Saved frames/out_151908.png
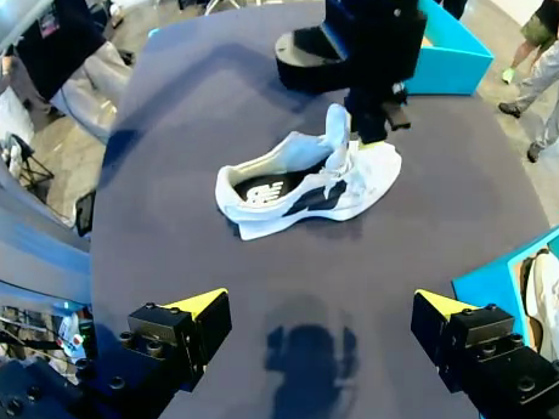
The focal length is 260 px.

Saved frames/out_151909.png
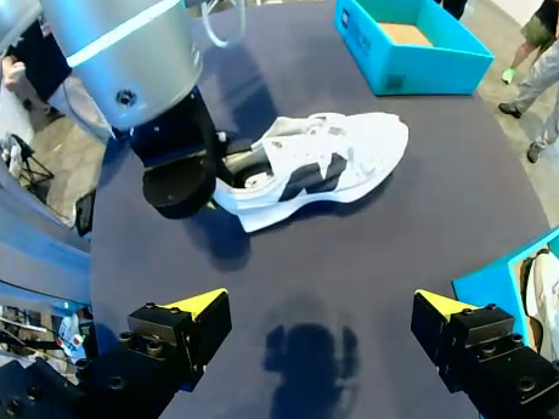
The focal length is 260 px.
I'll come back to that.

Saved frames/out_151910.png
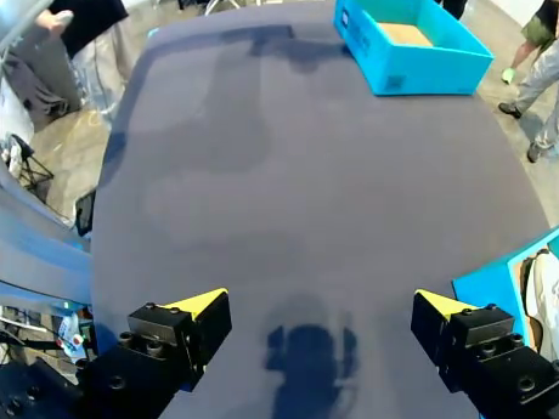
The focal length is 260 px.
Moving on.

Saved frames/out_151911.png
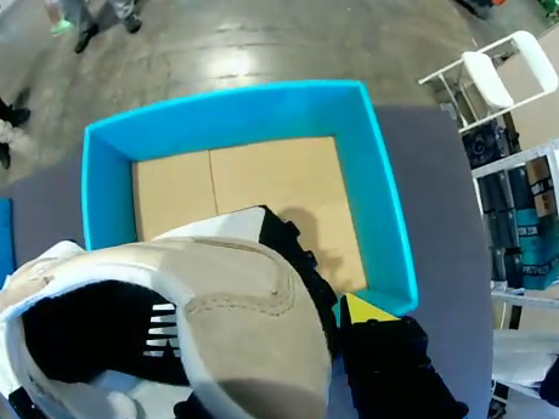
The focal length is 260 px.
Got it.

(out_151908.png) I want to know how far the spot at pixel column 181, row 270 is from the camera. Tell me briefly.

38.7 cm or so.

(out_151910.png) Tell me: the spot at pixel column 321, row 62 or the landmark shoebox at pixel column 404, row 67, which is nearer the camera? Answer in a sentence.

I'd say the landmark shoebox at pixel column 404, row 67.

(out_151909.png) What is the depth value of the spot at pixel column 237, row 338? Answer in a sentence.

It's 34.1 cm away.

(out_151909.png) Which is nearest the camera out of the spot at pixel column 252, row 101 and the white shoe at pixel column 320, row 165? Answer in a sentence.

The white shoe at pixel column 320, row 165 is closest.

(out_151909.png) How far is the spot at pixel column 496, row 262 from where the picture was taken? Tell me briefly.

About 28.5 cm from the camera.

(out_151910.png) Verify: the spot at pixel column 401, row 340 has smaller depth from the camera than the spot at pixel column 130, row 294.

yes

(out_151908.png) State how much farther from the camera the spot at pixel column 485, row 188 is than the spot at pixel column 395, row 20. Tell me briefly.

26.2 cm.

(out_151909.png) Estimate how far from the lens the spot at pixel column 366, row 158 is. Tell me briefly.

About 31.3 cm.

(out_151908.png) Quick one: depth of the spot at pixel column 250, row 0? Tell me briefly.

Maybe 229.4 cm.

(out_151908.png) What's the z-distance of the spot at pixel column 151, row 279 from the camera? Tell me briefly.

38.5 cm, roughly.

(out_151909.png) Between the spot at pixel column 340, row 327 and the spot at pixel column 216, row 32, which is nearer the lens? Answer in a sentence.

The spot at pixel column 340, row 327 sits closer.

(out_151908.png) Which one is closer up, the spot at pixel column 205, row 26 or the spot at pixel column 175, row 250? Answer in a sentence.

Pretty sure it's the spot at pixel column 175, row 250.

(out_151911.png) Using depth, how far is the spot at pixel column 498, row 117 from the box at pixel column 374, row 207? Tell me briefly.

Best guess: 150.5 cm.

